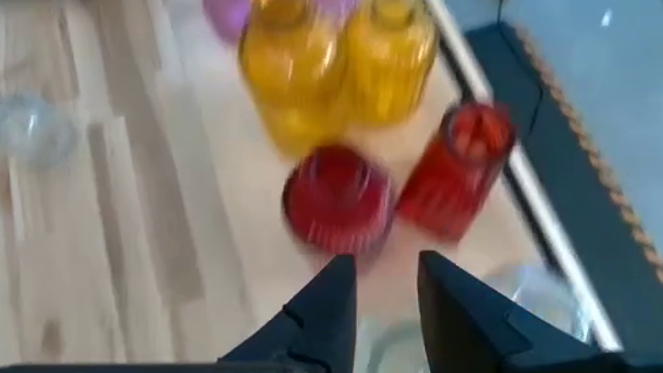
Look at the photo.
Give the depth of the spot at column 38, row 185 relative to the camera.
487 millimetres

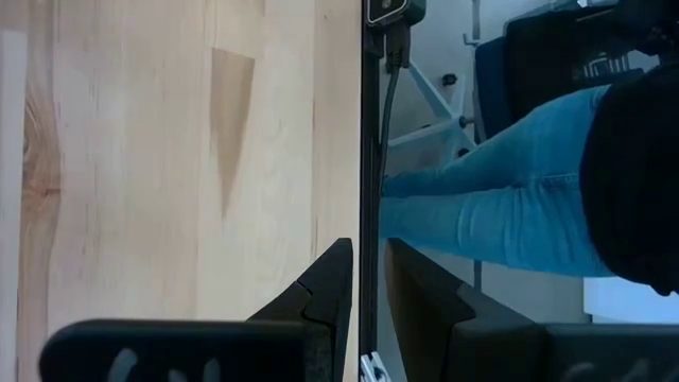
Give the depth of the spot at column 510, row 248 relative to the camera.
722 millimetres

